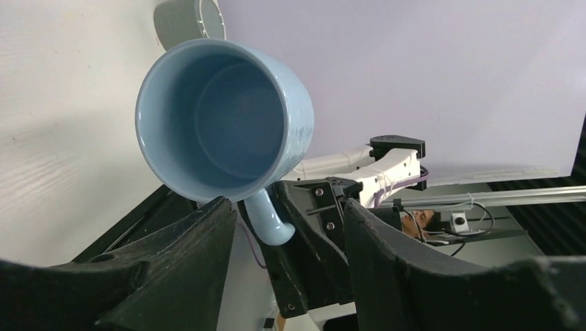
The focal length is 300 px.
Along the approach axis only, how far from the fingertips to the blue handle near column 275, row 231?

It's 0.9 cm.

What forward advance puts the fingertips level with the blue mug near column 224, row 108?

7.5 cm or so.

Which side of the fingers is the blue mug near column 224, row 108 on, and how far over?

Something like 4.4 cm left.

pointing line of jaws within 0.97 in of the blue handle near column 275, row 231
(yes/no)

No

